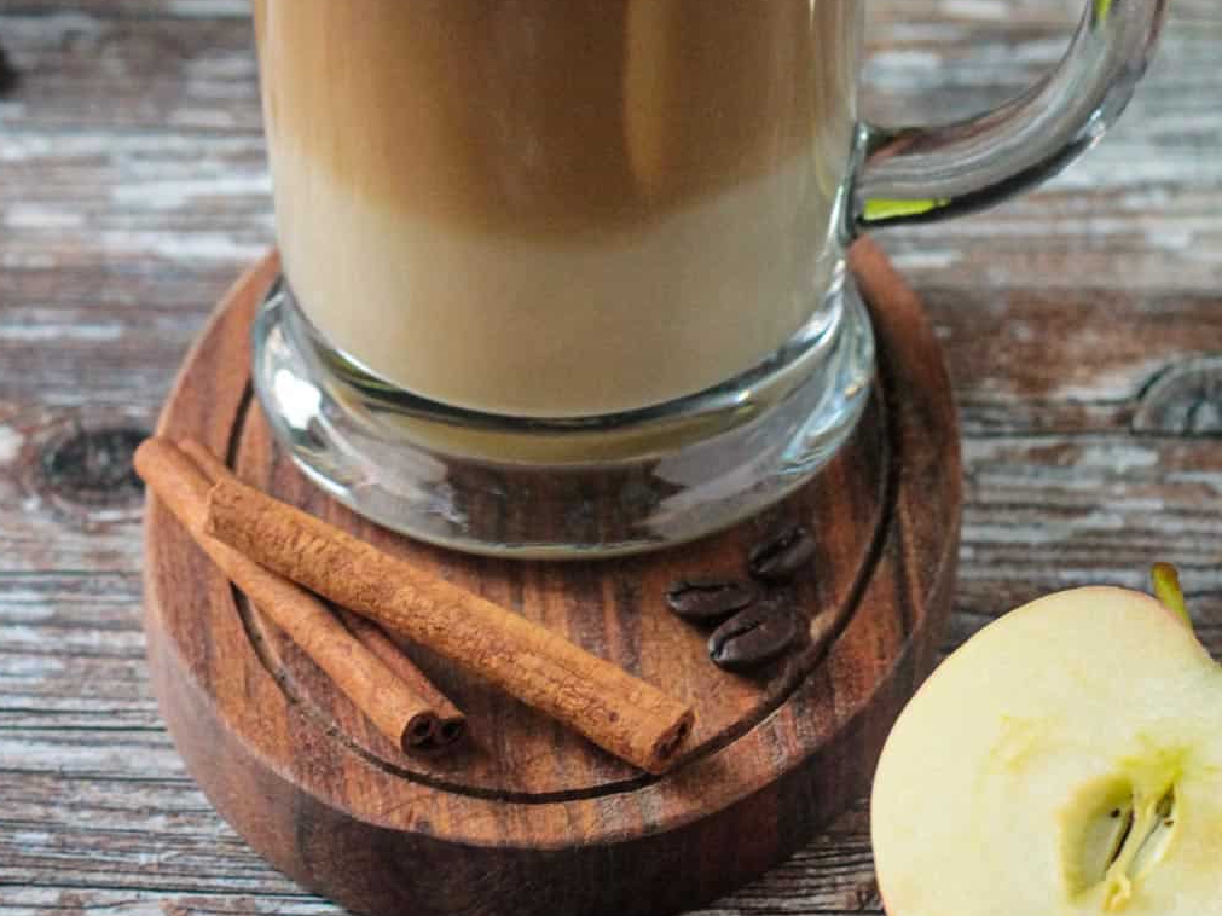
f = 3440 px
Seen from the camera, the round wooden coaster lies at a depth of 40.2 cm.
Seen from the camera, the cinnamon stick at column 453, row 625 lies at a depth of 41.3 cm.
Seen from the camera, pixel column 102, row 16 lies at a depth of 57.5 cm.
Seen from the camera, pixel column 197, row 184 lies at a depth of 52.7 cm.
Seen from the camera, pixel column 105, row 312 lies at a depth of 49.8 cm.
